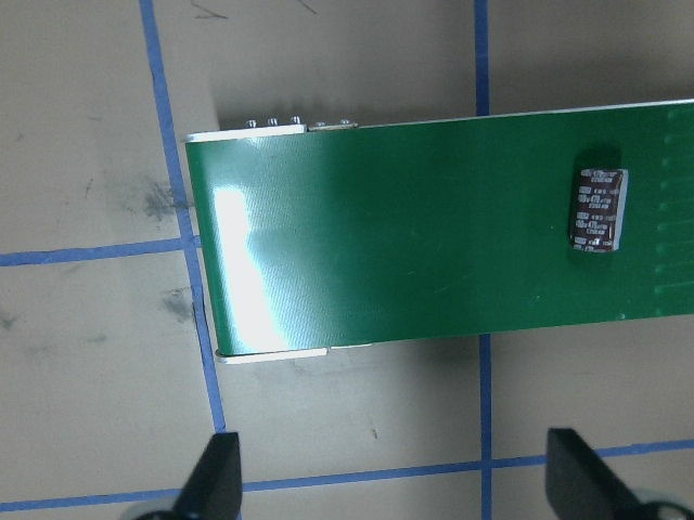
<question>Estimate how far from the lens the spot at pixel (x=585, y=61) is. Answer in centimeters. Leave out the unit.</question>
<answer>38.4</answer>
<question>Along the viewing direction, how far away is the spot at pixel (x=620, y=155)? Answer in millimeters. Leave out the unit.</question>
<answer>341</answer>
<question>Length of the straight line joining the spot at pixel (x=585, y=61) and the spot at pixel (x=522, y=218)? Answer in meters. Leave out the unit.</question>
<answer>0.143</answer>
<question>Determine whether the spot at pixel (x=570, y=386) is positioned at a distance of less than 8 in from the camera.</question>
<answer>no</answer>
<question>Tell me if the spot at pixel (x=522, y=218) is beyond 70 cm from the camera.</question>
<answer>no</answer>
